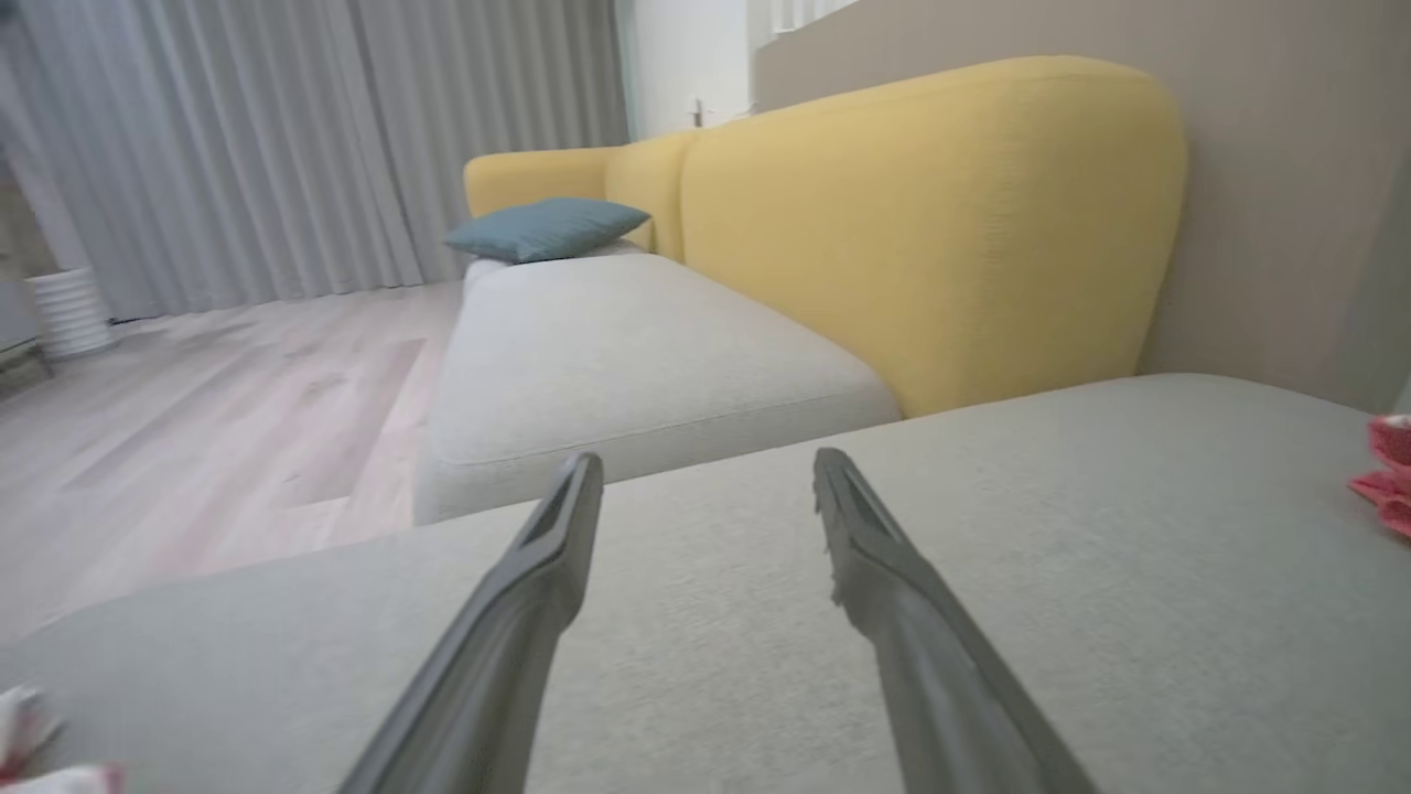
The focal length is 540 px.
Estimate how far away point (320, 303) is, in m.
2.97
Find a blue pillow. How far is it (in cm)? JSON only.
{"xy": [545, 227], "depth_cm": 155.0}
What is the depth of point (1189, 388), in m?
0.50
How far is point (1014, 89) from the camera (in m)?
0.53
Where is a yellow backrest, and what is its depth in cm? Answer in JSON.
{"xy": [927, 222], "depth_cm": 61.3}
